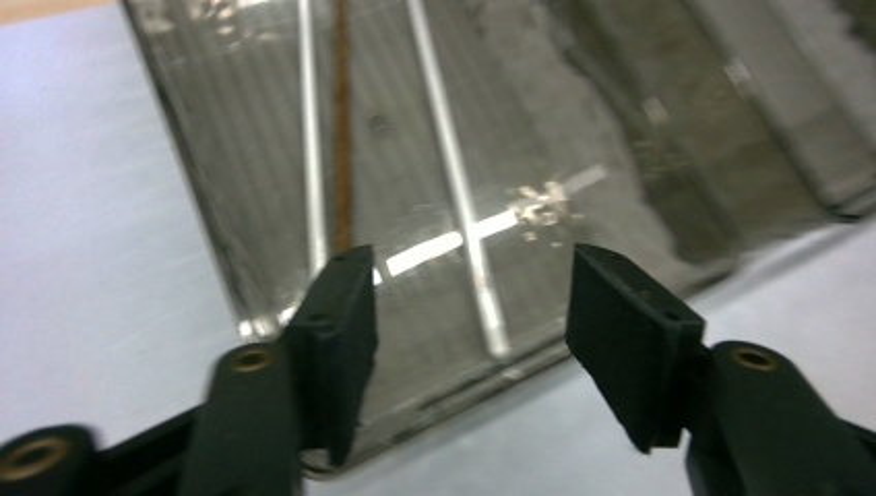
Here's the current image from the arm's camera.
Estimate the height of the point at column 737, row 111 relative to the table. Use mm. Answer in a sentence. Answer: Its height is 69 mm.
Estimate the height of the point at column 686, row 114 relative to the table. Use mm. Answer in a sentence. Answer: Its height is 48 mm.
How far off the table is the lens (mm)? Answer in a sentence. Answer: The camera is at 204 mm.
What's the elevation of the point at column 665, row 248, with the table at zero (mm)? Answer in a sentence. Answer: It's 0 mm up.
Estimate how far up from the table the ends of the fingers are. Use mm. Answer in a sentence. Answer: I'd estimate 95 mm.
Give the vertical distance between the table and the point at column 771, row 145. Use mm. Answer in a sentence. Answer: Its height is 73 mm.
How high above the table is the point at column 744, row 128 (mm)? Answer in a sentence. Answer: Its height is 67 mm.
